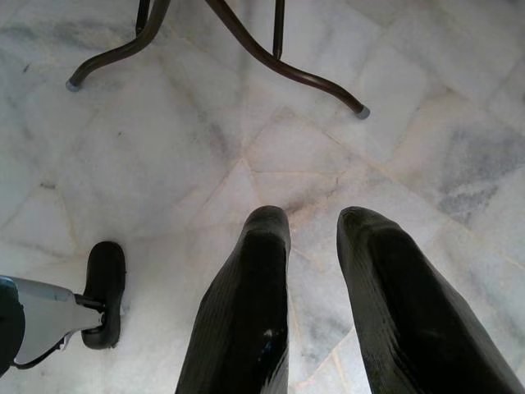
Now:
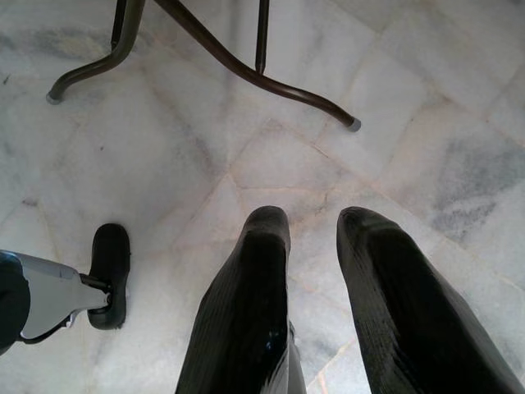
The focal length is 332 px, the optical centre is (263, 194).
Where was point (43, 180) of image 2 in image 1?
[62, 163]
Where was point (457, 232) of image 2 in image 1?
[462, 214]
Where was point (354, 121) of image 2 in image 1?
[364, 108]
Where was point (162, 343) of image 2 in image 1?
[178, 322]
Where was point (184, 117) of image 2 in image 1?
[200, 104]
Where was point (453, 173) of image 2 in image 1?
[457, 159]
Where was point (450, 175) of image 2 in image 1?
[455, 160]
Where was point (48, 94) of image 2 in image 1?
[69, 81]
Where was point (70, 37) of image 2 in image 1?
[89, 28]
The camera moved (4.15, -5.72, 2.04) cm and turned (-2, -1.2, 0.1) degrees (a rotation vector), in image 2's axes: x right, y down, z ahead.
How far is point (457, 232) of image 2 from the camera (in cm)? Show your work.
Same point in image 1: (462, 214)
Lens distortion: small
Corrected for the turn = (462, 214) rotated by (2, 1.2, -0.1) degrees = (471, 202)
Shift in y = 202 − 232 = -30 px
Pixels from centre = 202 − 194 = 8 px
Depth = (focal length × move down − pixels from centre × move ahead) / shift = (332 × (-5.72) − 8 × 2.04) / (-30) = (-1899.04 − 16.32) / (-30) = -1915.36 / (-30) = 63.8 cm
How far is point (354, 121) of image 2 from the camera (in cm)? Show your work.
Same point in image 1: (364, 108)
Lens distortion: small
Corrected for the turn = (364, 108) rotated by (2, 1.2, -0.1) degrees = (373, 95)
Shift in y = 95 − 121 = -26 px
Pixels from centre = 95 − 194 = -99 px
Depth = (focal length × move down − pixels from centre × move ahead) / shift = (332 × (-5.72) − (-99) × 2.04) / (-26) = (-1899.04 − (-201.96)) / (-26) = -1697.08 / (-26) = 65.3 cm
